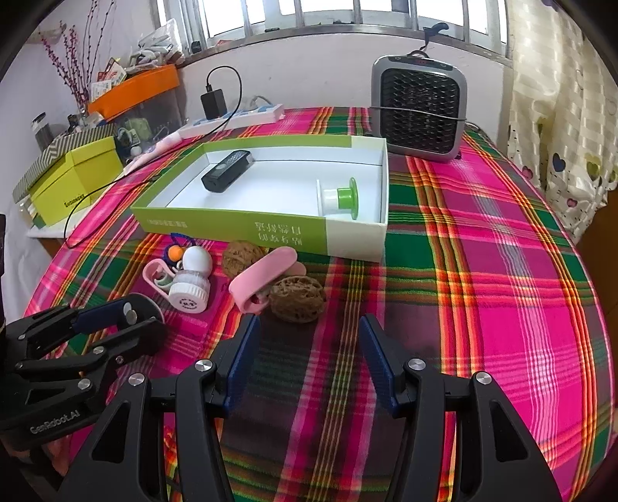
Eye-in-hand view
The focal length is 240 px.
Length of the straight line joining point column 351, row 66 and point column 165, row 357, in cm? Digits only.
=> 63.3
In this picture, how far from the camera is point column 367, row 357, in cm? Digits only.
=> 9.9
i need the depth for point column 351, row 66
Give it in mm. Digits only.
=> 424
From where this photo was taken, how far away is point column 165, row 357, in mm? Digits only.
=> 126
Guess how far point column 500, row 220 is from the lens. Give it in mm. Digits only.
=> 175
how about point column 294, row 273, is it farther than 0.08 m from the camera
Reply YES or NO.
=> YES
